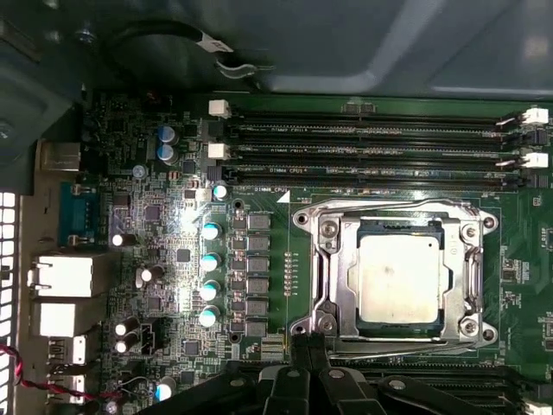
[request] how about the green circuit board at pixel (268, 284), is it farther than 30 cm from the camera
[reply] No
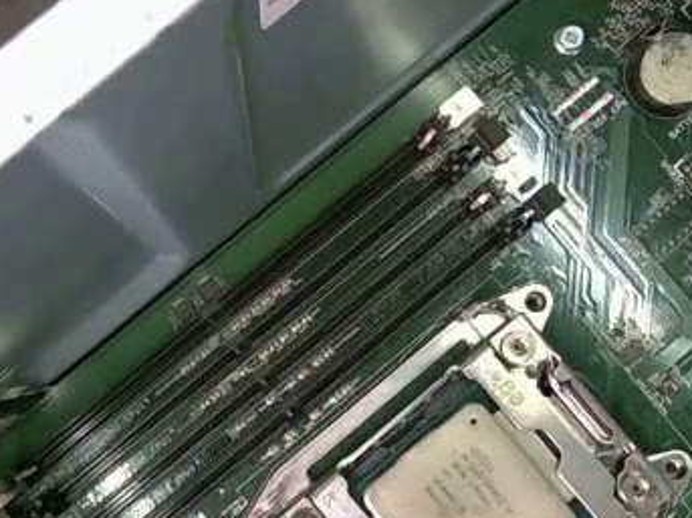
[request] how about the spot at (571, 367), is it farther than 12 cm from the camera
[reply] Yes
